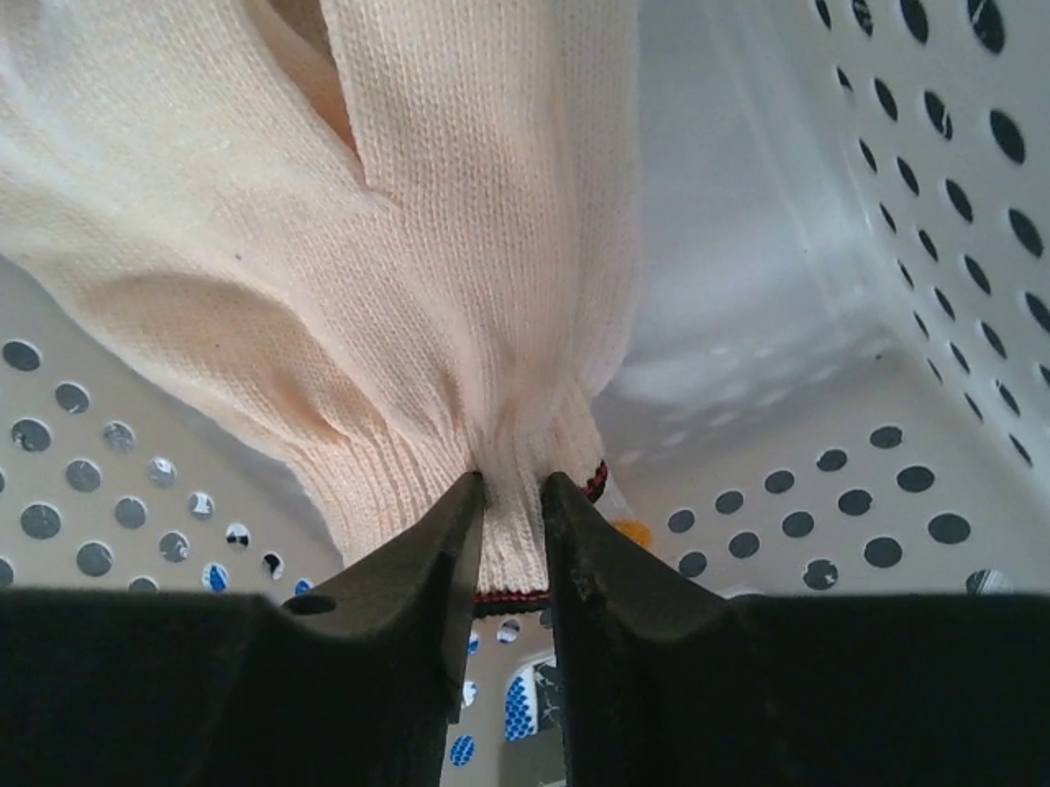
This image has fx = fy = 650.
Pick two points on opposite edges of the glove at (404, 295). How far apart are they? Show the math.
Physical size ≈ 13.0 cm
Edge pixels: (53, 295), (632, 295)
Apparent size = 632 - 53 = 579 px
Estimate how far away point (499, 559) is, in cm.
14.3
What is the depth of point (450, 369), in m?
0.134
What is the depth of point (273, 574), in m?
0.199
